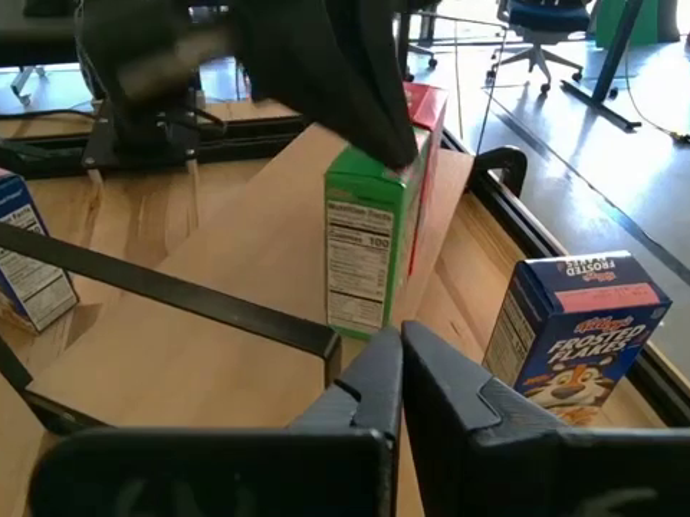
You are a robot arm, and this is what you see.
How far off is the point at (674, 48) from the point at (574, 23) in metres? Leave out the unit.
1.388

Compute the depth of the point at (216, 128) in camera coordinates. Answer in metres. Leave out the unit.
0.593

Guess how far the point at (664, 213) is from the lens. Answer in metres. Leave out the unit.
2.046

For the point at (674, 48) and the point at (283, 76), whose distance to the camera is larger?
point at (674, 48)

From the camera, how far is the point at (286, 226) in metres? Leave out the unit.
0.405

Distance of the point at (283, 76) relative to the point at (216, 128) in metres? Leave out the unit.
0.428

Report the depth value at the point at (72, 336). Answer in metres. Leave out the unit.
0.365

